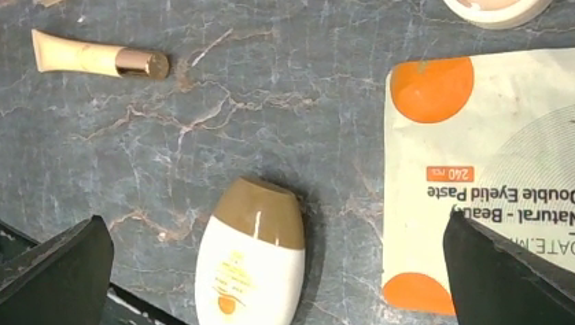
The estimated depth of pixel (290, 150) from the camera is 31 centimeters.
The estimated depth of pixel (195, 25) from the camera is 35 centimeters.
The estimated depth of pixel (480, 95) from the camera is 26 centimeters.
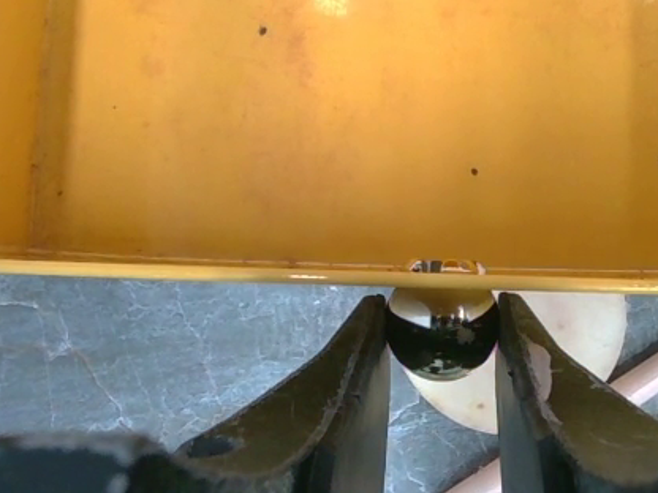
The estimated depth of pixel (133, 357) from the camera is 29 centimeters.
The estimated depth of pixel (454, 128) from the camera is 17 centimeters.
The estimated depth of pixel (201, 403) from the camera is 28 centimeters.
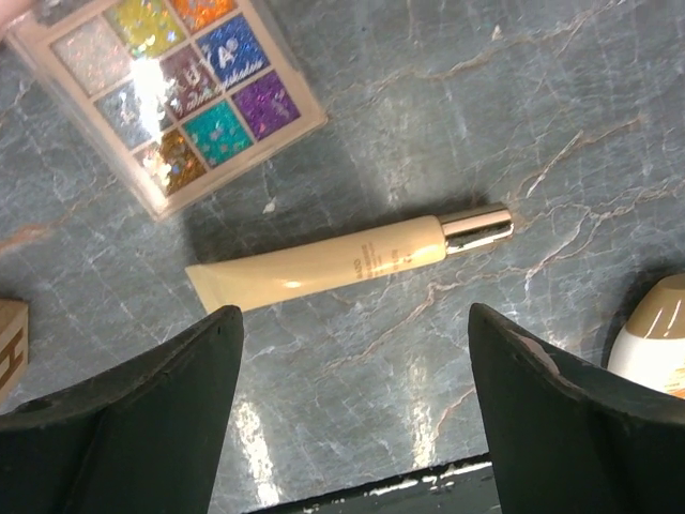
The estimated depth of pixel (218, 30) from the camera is 15 centimeters.
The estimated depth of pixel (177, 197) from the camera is 17 centimeters.
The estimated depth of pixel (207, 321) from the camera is 13 centimeters.
